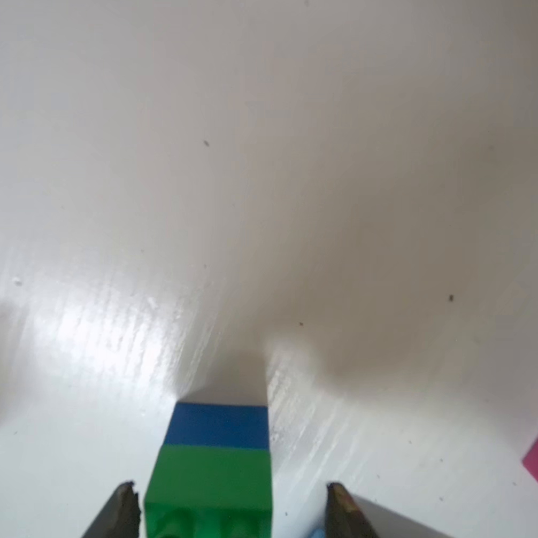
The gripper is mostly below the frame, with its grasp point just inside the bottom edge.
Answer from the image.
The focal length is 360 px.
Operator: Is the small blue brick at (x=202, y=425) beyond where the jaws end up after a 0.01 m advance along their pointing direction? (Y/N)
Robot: Y.
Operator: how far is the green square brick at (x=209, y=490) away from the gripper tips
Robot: 0.5 in from the fingertips.
